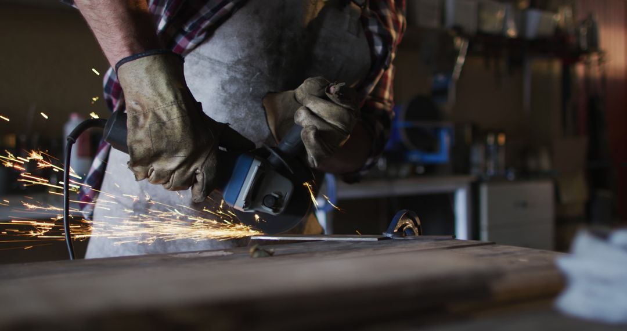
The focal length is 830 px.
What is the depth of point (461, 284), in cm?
82.2
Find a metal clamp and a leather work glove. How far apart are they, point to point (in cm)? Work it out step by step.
Metal clamp: at (404, 225), depth ≈ 132.1 cm
Leather work glove: at (170, 125), depth ≈ 119.0 cm
Difference in the image plane ≈ 38.0 cm
Depth difference = 132.1 - 119.0 = 13.1 cm
Straight-line distance = √(difference in the image plane² + depth difference²) = √(38.0² + 13.1²) = 40.2 cm
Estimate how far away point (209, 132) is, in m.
1.220
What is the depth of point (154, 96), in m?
1.189
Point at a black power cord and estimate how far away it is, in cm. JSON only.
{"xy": [67, 175], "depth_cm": 132.9}
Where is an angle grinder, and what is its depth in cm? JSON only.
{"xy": [237, 175], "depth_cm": 123.9}
